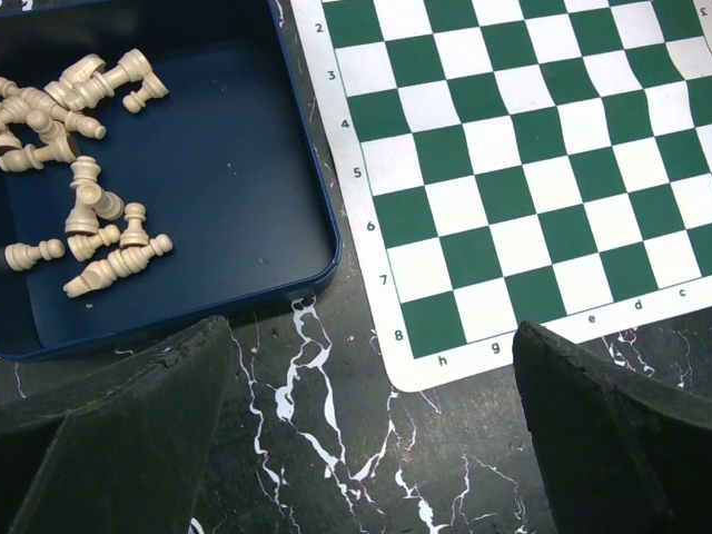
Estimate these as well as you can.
- Quick one: depth of point (x=125, y=478) (centimetres)? Number only.
= 8.8
- what depth is point (x=32, y=325) at
Report lengths in centimetres. Number only.
= 29.2
- I want to know how far point (x=326, y=40) is from the camera. Report lengths in centimetres. Number only.
= 34.1
- Between point (x=572, y=438) and point (x=263, y=399), what's closest to the camera?
= point (x=572, y=438)
